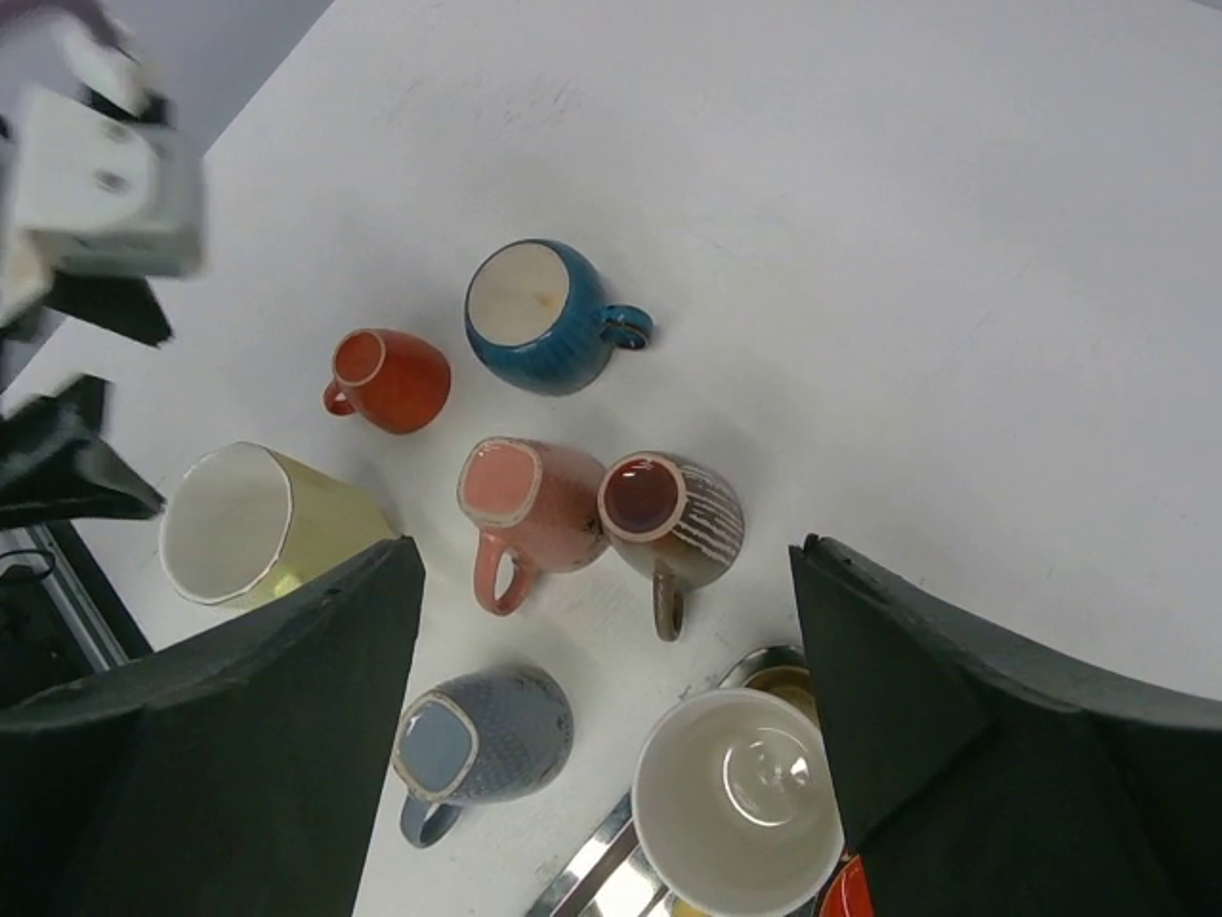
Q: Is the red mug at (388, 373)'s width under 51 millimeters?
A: Nope
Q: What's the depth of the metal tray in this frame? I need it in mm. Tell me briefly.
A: 374 millimeters from the camera.
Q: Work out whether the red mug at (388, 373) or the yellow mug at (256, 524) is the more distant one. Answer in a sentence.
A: The farther one is the red mug.
